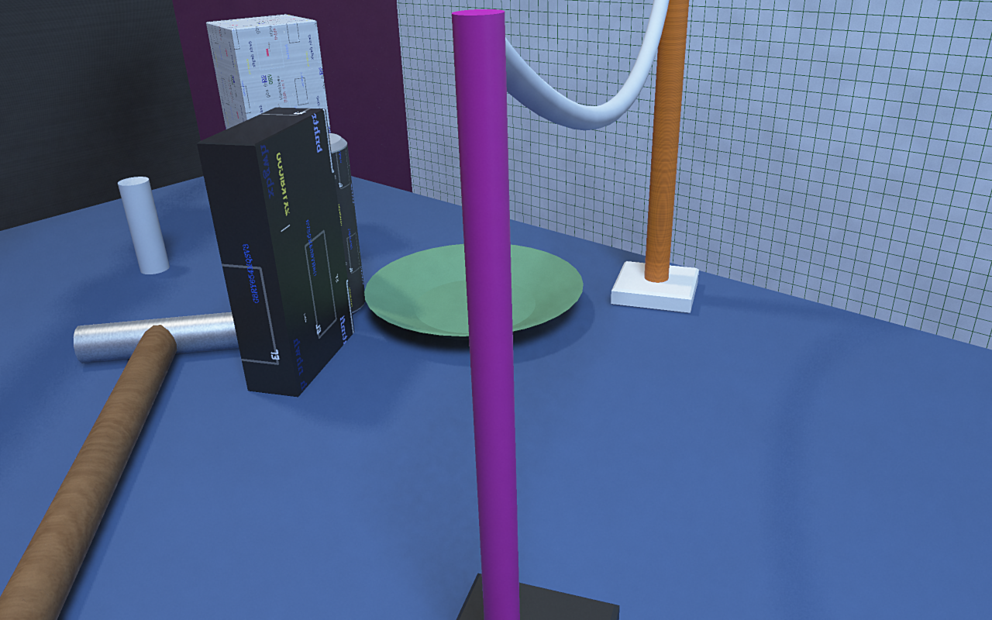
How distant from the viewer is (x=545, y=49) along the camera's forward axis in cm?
97.8

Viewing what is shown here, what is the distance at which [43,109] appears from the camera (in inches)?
39.40

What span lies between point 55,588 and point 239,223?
211mm

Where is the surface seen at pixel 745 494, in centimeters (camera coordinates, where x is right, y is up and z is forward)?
(13.0, -9.6, 40.9)

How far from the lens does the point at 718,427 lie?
1.517 feet

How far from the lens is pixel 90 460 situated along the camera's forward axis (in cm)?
41.1

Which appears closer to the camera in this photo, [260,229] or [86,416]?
[260,229]

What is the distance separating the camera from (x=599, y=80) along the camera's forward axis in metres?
0.943

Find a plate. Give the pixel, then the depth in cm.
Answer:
[441,290], 63.4 cm

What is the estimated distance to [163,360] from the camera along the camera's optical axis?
0.518m

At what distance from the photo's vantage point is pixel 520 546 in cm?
38.1

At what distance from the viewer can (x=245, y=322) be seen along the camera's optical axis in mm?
488

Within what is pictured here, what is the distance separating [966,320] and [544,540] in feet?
1.926

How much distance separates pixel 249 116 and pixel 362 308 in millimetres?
192

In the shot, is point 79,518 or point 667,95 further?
point 667,95

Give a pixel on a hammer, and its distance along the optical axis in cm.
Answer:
(104, 451), 42.0 cm

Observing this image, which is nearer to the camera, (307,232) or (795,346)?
(307,232)

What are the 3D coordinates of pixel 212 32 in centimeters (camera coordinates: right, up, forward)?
(-24.0, 23.6, 66.5)

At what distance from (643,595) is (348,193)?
35.1cm
